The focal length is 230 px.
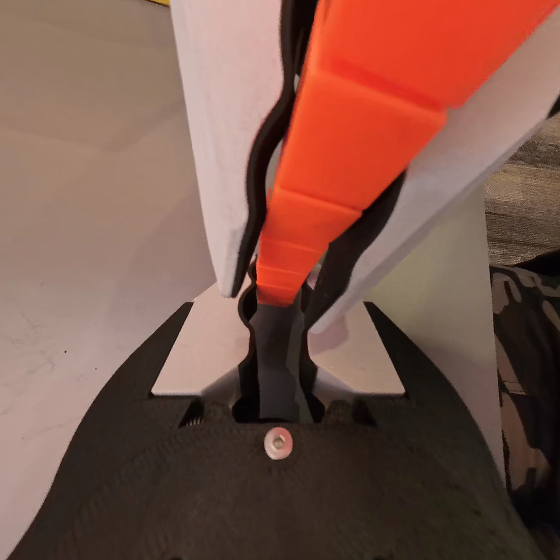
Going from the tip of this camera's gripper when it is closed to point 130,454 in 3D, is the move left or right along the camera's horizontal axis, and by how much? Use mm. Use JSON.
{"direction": "left", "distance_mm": 32}

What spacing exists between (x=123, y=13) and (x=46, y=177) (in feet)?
0.451

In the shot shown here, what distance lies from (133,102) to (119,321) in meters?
0.149

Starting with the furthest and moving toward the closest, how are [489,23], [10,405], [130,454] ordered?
[10,405]
[130,454]
[489,23]

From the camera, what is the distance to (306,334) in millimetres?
80

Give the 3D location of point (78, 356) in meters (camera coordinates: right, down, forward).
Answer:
(-0.115, 0.044, 0.134)

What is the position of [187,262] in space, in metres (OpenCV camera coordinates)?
(-0.059, -0.011, 0.149)

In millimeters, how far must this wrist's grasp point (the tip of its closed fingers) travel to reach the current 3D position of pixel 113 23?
209

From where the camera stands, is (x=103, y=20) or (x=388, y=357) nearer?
(x=388, y=357)

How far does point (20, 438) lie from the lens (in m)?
0.124

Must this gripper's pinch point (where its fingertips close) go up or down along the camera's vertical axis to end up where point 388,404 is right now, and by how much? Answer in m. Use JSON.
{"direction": "down", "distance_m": 0.047}

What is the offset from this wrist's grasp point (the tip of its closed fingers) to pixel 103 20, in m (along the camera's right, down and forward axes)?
(-0.127, -0.171, 0.017)

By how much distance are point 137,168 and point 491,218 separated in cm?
134.6

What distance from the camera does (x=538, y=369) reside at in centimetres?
19.6

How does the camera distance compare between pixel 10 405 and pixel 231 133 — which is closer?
pixel 231 133

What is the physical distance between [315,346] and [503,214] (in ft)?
4.586

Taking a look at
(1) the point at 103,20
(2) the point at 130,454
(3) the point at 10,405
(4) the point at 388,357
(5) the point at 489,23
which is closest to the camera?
(5) the point at 489,23

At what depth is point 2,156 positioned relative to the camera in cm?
14.6

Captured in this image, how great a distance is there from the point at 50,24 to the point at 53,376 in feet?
0.776

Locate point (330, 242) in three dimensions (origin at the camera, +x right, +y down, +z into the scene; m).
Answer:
(0.014, -0.010, 0.064)

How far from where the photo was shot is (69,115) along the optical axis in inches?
6.11

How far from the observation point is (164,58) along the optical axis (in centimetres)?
17.0

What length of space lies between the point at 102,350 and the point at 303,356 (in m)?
0.127

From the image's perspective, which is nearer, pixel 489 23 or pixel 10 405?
pixel 489 23

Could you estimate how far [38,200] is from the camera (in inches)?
5.69

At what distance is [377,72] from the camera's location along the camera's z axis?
29mm

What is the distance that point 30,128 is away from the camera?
0.151 meters
